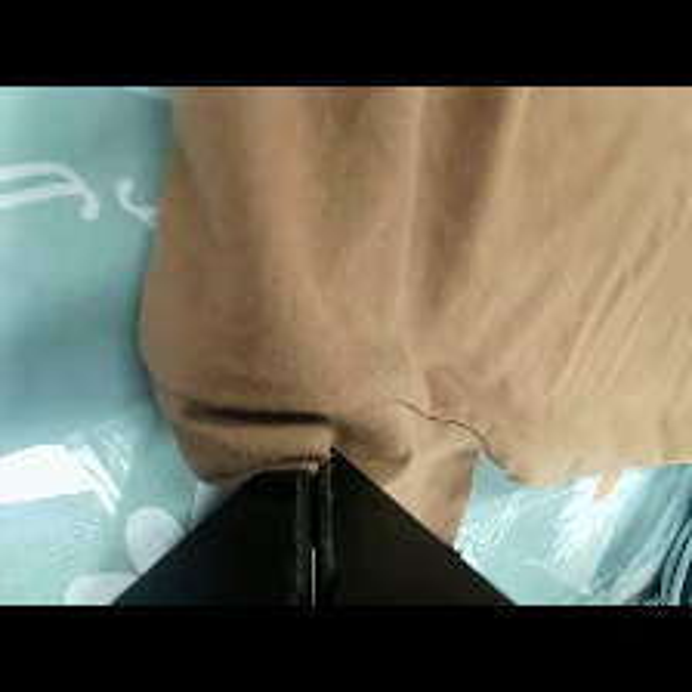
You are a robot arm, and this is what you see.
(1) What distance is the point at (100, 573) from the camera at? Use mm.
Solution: About 173 mm
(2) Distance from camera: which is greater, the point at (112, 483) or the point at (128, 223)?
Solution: The point at (112, 483)
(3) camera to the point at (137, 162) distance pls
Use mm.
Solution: About 134 mm
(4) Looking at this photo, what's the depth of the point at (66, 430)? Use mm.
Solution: About 149 mm
